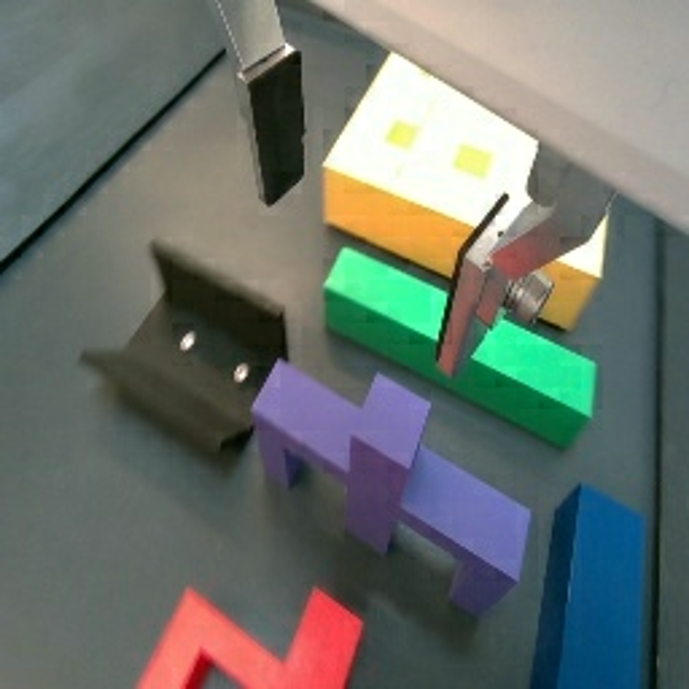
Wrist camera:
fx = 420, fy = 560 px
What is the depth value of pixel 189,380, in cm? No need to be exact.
32

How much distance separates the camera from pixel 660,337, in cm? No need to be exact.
36

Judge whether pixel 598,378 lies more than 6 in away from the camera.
Yep

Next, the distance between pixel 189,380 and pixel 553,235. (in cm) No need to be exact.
28

